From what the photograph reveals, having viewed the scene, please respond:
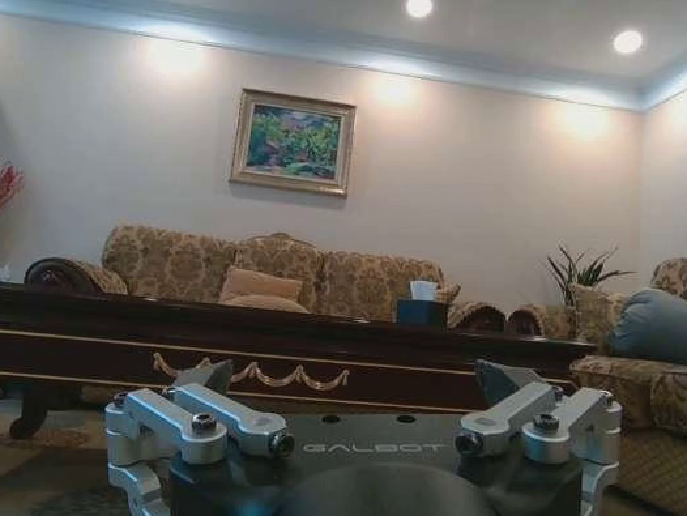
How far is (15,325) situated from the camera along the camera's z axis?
43.87 inches

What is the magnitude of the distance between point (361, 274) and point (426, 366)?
1886 mm

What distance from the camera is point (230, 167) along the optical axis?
343.6cm

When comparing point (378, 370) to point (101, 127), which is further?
point (101, 127)

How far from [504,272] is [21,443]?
3.011 m

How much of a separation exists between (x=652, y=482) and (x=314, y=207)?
2.465m

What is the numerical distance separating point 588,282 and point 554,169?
965mm

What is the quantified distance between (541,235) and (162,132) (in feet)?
9.005

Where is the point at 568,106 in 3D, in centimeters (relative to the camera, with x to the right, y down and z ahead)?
(170.8, -114.8, 390.2)

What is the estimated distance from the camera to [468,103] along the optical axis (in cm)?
377.0

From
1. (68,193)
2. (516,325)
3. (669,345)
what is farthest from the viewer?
(68,193)

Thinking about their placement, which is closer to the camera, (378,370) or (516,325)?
(378,370)

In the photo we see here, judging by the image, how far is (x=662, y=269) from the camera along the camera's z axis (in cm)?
246.0

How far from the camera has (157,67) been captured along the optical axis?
11.298 ft

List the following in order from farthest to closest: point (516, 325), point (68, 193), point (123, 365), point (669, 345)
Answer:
1. point (68, 193)
2. point (516, 325)
3. point (669, 345)
4. point (123, 365)

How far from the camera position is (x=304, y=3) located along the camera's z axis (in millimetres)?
3350

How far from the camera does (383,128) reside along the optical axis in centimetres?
364.4

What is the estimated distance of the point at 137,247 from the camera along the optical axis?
9.780 ft

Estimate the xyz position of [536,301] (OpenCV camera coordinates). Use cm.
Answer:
(136.4, 30.7, 366.3)

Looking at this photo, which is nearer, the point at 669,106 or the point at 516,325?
the point at 516,325

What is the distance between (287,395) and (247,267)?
194.4cm

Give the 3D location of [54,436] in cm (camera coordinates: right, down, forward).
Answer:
(-103.4, 64.1, 180.3)

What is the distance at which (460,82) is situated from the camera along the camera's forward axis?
3782mm
